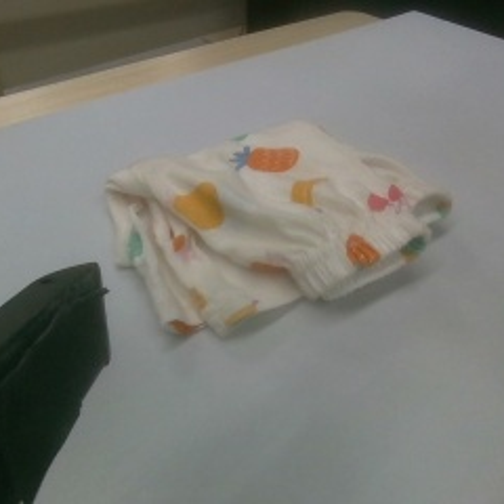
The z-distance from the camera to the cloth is 0.225 meters.
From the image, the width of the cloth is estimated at 0.171 meters.
